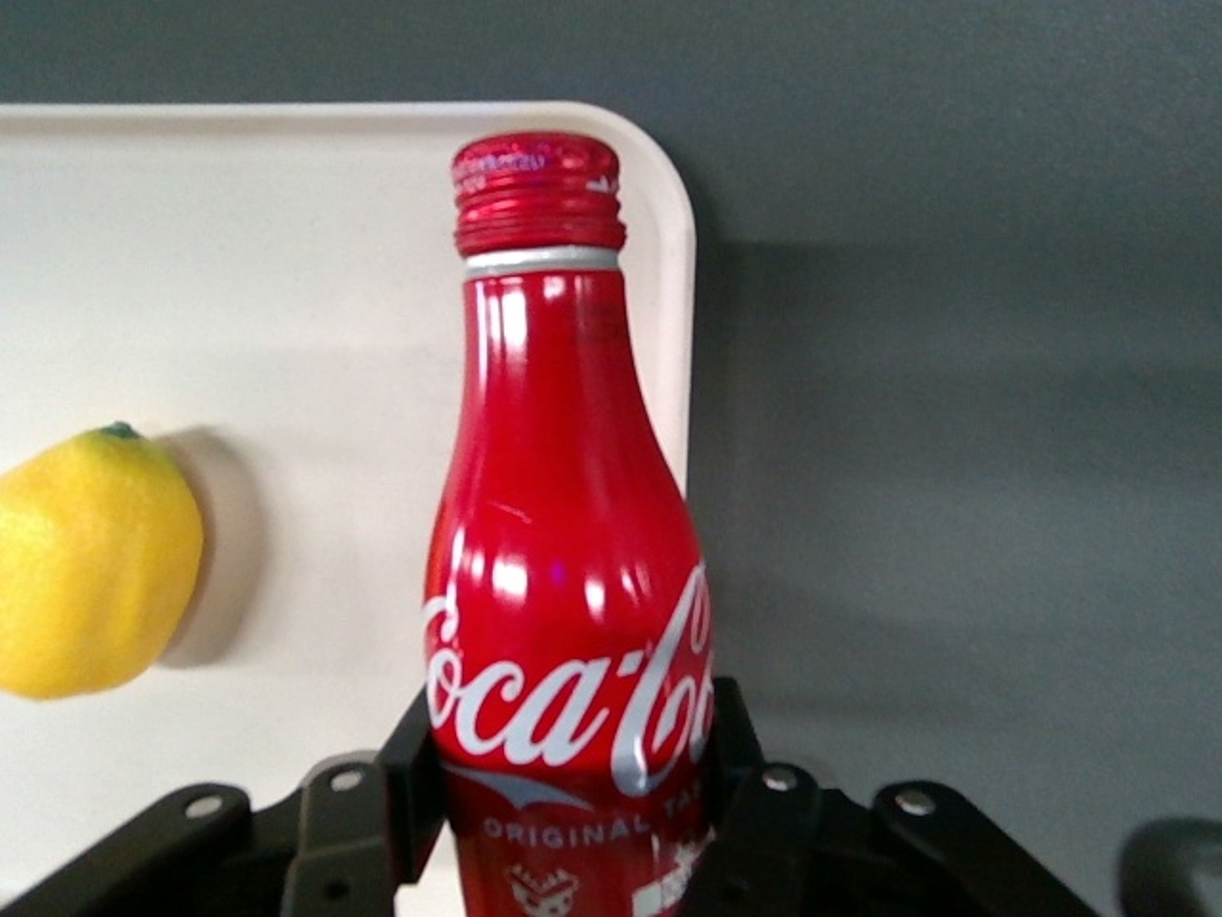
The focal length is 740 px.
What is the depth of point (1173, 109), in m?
0.183
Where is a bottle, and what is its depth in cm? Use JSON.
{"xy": [566, 593], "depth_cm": 10.9}
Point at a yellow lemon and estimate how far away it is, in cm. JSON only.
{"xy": [100, 514], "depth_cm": 18.9}
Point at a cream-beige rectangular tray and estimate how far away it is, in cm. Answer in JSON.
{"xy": [231, 277], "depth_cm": 21.6}
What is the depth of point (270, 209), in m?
0.211
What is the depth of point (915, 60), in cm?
18.7
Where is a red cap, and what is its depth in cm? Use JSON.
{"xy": [537, 190], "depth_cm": 10.9}
